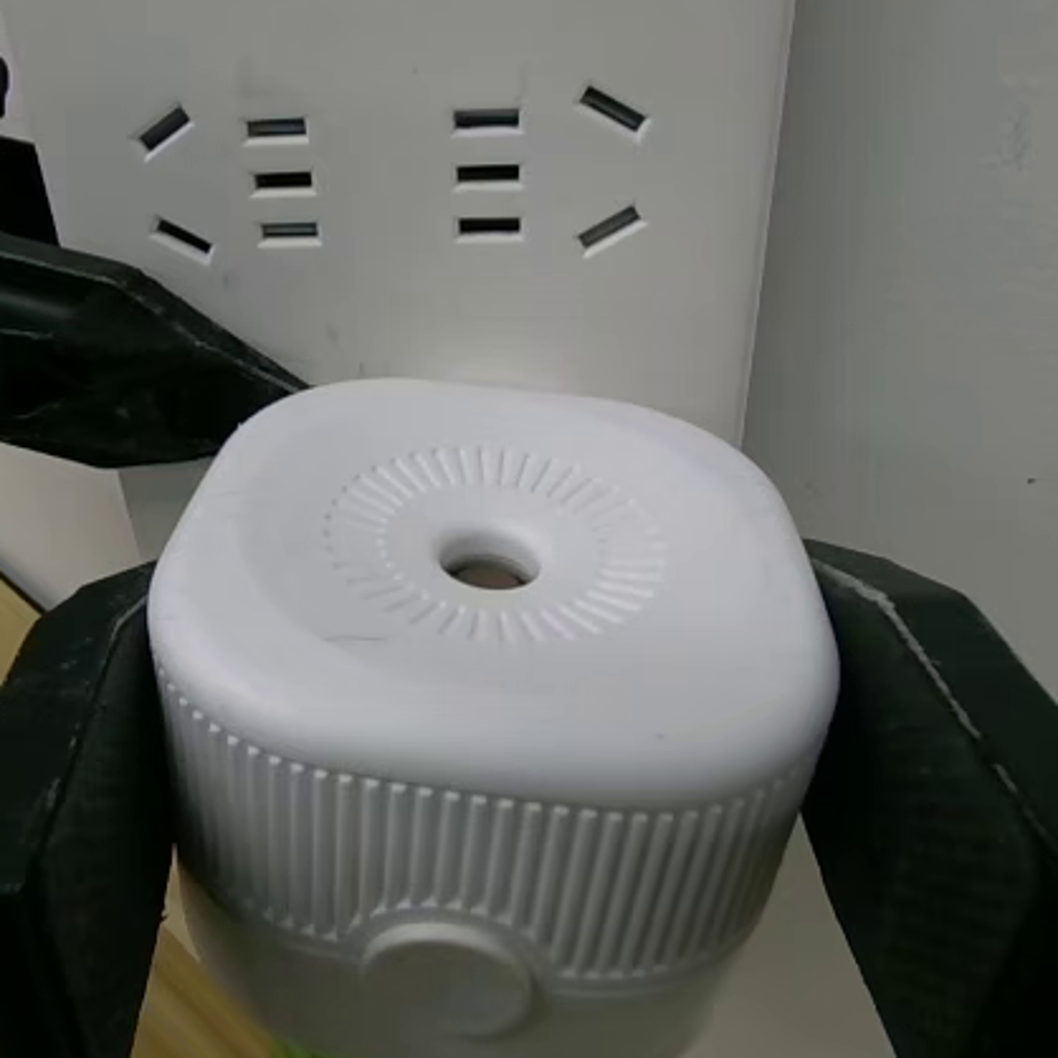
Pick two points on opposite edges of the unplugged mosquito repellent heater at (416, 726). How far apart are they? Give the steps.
Real size ≈ 4.9 cm
Edge pixels: (165, 699), (812, 770)
Apparent size = √((812 − 165)² + (770 − 699)²) = 651 px
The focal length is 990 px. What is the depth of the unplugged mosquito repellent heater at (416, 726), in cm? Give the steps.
Depth = focal length × real size ÷ apparent size = 990 × 4.9 ÷ 651 = 7.5 cm
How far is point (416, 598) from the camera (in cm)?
8.1
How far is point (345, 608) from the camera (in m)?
0.08
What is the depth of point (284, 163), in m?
0.11
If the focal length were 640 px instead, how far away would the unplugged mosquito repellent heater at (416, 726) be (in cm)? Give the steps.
Depth = focal length × real size ÷ apparent size = 640 × 4.9 ÷ 651 = 4.8 cm
